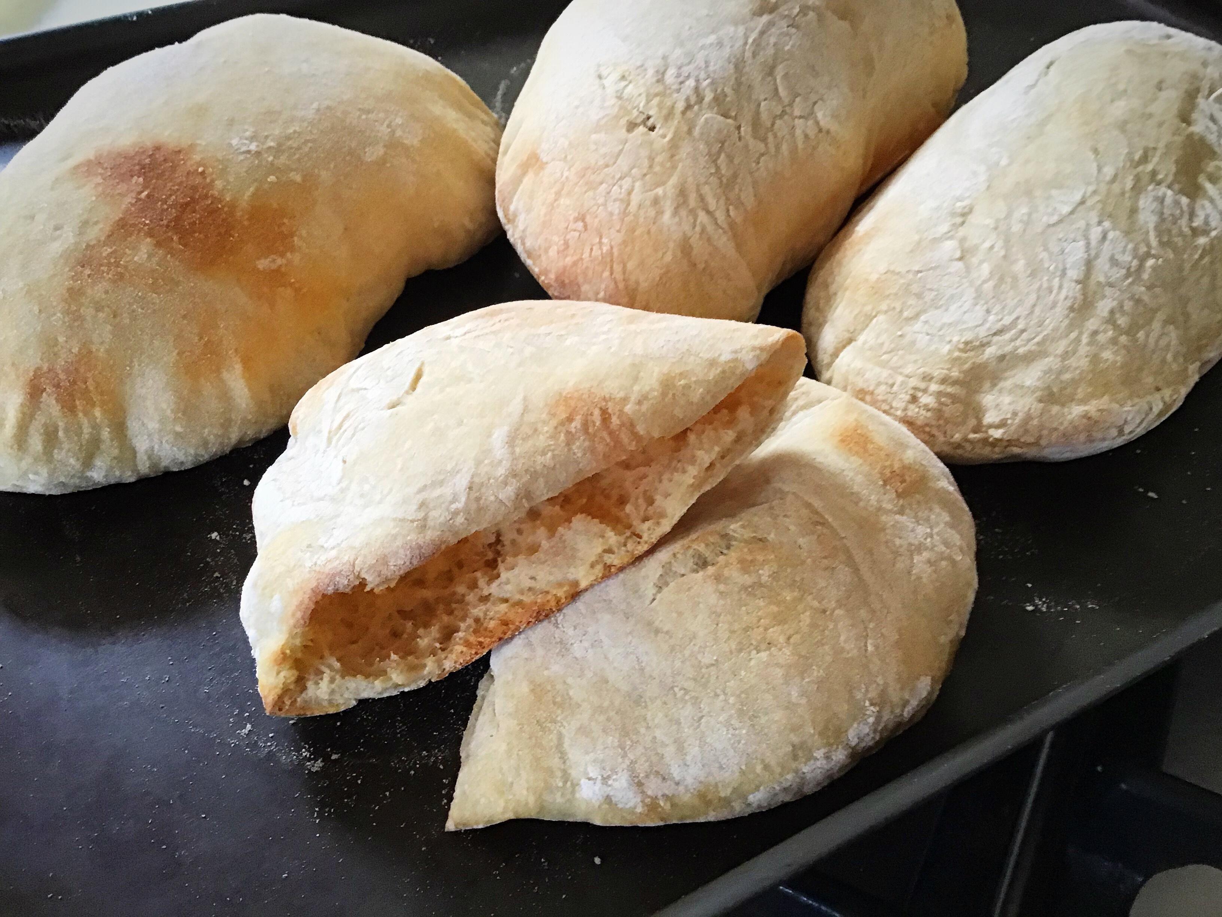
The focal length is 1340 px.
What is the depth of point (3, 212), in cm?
39.0
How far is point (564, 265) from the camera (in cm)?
38.4
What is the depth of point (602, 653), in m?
0.305
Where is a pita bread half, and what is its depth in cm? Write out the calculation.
Location: (486, 487)
Edges: (247, 624), (785, 330)
Apparent size = sqrt((785 - 247)^2 + (624 - 330)^2) = 613 px
True size: about 14.0 cm
Depth = focal length * true size / apparent size = 1340 * 14.0 / 613 = 30.6 cm
